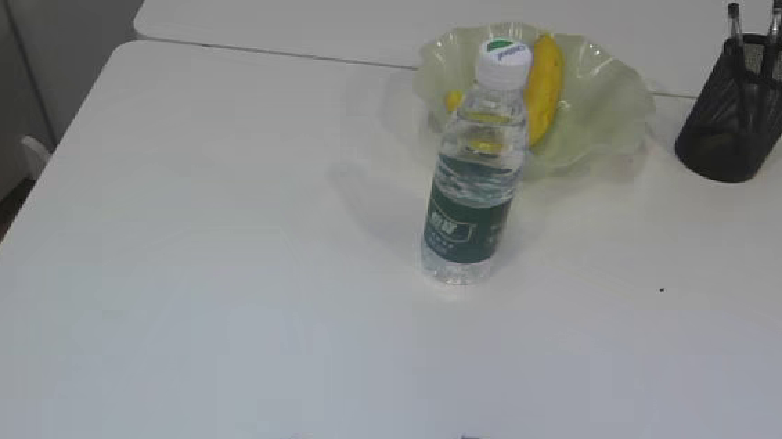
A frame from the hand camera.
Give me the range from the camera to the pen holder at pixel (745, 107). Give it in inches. 23.0
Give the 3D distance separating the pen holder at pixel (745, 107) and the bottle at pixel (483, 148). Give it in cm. 29.7
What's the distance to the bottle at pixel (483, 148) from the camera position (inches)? 17.1
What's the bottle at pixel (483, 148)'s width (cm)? 5.6
